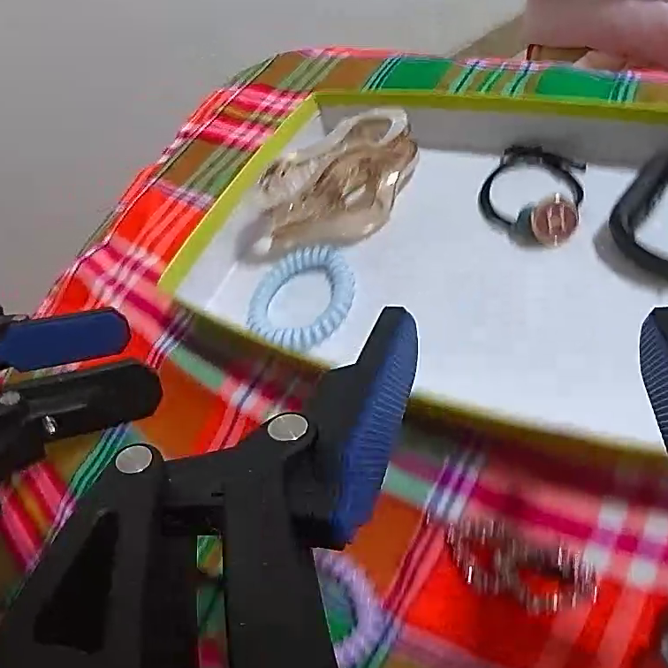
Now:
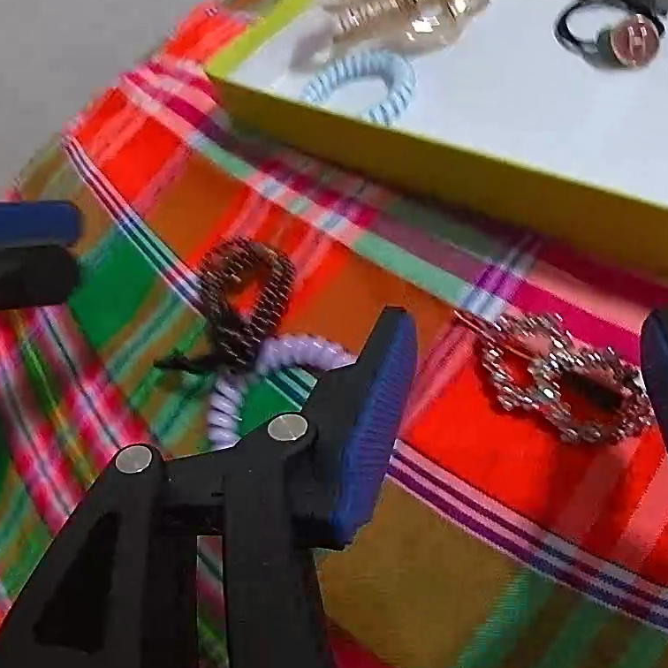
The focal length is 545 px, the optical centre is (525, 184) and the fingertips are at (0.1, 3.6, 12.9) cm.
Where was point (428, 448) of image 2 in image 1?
[419, 621]
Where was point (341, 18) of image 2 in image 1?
[276, 217]
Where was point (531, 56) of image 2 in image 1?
[458, 237]
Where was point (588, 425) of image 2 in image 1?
[547, 598]
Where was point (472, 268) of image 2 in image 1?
[433, 469]
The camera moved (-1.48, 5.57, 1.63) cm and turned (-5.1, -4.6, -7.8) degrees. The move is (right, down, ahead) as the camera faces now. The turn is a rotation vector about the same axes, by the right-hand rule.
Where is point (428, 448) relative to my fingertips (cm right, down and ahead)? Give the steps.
Same point in image 1: (419, 621)
Lens distortion: too large to triangulate
Depth ≈ 12.7 cm
Right of the camera ≈ -2.5 cm
Down from the camera ≈ 6.8 cm
From the fingertips = (right, down, depth) − fingertips = (-2.5, 6.8, 12.7) − (0.1, 3.6, 12.9) = (-2.6, 3.2, -0.2) cm
Between the fingers? no
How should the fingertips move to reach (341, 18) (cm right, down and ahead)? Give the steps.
Same point in image 1: (276, 217)
Lens distortion: too large to triangulate
Depth ≈ 23.1 cm
Right of the camera ≈ -8.4 cm
Down from the camera ≈ -7.6 cm
From the fingertips = (right, down, depth) − fingertips = (-8.4, -7.6, 23.1) − (0.1, 3.6, 12.9) = (-8.5, -11.2, 10.2) cm
Between the fingers? no
